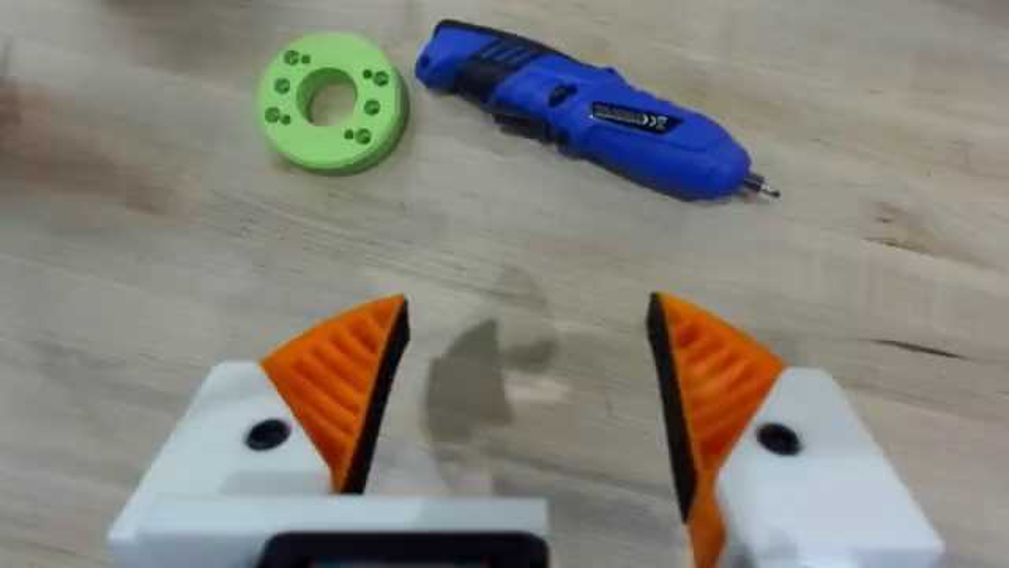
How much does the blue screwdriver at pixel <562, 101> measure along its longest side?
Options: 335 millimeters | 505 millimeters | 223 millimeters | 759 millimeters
223 millimeters
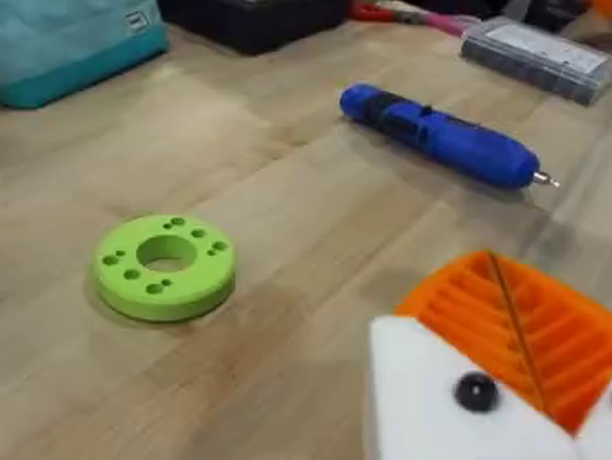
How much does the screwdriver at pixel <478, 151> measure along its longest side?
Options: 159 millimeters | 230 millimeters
230 millimeters
